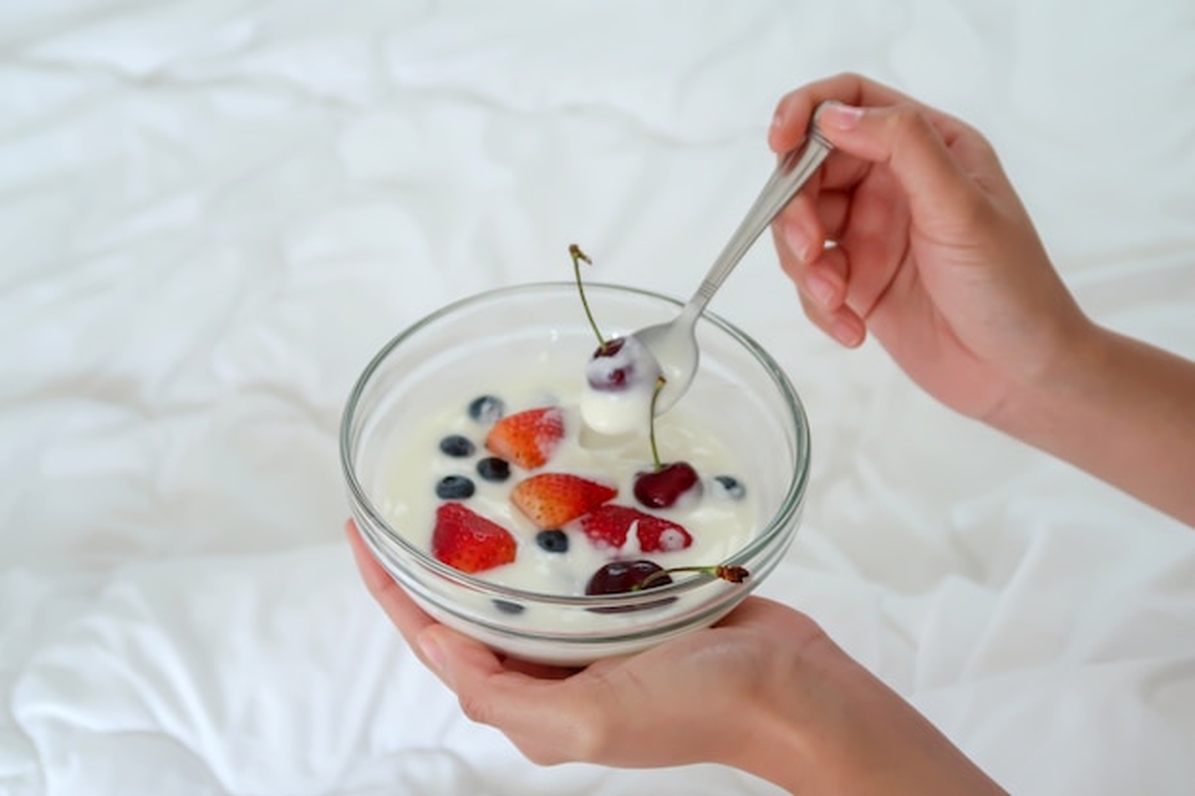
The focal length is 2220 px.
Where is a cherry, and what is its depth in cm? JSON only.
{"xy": [649, 579], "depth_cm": 67.3}
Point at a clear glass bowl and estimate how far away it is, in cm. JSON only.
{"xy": [554, 352], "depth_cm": 80.7}
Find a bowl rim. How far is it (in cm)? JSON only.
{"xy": [585, 602], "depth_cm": 66.2}
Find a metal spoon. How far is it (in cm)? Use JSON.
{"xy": [751, 228], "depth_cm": 76.2}
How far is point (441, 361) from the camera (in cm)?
79.0
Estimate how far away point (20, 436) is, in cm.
89.9
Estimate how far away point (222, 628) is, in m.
0.821
